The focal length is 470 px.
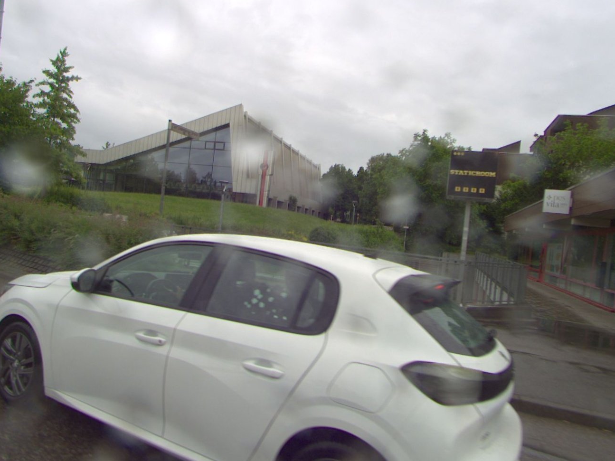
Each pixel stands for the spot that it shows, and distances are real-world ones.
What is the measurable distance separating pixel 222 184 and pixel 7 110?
7091 millimetres

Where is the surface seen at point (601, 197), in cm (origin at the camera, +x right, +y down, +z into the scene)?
(852, -93, 1434)

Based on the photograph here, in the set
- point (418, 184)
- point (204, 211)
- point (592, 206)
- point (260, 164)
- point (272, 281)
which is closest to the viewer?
point (272, 281)

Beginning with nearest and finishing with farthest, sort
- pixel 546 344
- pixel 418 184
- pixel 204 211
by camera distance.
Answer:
pixel 546 344 → pixel 418 184 → pixel 204 211

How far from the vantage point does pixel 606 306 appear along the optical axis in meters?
16.7

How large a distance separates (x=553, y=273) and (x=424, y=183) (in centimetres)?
2147

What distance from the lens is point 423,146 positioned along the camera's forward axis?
46.1 meters

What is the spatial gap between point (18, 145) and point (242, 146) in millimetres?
49970

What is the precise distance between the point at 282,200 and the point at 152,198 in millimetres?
24884

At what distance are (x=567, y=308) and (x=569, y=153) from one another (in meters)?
24.1

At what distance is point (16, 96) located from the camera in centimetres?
1353

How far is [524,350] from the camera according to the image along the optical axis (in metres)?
7.88

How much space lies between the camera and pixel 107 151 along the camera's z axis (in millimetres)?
68345

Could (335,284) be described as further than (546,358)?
No

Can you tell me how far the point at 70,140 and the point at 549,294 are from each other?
28825mm

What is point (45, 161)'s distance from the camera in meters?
28.1

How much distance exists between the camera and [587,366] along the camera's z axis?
7.18 metres

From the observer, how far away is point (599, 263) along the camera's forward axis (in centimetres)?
1840

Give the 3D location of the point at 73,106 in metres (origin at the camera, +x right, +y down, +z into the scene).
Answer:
(-15.84, -8.07, 30.58)

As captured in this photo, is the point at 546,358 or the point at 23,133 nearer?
the point at 546,358

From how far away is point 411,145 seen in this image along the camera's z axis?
1815 inches

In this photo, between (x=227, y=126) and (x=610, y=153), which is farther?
(x=227, y=126)

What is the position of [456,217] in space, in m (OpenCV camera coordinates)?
(14.34, -1.21, 46.72)
